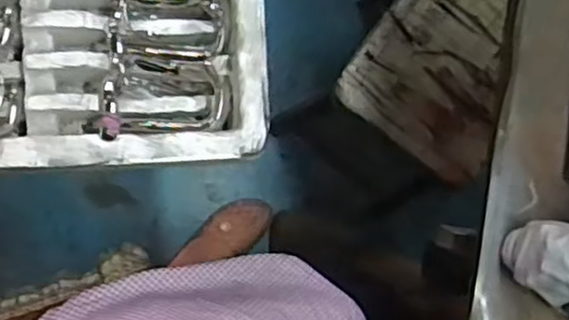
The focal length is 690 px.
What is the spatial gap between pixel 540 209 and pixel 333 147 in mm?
796

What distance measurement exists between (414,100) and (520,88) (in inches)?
16.37

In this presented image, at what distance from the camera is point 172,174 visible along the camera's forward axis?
4.162ft

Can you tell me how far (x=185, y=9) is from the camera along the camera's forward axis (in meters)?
0.634

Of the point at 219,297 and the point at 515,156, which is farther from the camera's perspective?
the point at 219,297

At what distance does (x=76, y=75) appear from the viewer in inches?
24.26

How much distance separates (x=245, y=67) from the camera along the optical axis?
593 millimetres

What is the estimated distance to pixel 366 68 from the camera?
36.33 inches

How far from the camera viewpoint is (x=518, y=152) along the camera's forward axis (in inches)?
20.43

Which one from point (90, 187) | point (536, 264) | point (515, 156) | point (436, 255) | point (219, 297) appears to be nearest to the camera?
point (536, 264)

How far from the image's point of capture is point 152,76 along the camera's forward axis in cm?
62.6

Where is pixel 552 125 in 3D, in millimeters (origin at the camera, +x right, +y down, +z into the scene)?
(187, -23, 526)

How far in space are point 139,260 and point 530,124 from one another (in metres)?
0.373

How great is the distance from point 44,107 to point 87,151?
1.98 inches

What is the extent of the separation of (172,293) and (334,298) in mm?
174

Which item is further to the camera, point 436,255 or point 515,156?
point 436,255

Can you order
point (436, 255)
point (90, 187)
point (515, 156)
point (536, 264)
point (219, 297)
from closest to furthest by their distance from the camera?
point (536, 264) < point (515, 156) < point (219, 297) < point (436, 255) < point (90, 187)

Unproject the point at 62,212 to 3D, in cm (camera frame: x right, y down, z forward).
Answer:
(-40.7, 9.5, 121.9)

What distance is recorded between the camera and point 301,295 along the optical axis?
0.684m

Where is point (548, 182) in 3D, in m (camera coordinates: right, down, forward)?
(0.185, 0.017, 0.526)

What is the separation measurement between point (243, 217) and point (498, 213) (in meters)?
0.767

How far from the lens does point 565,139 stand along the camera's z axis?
1.709 feet
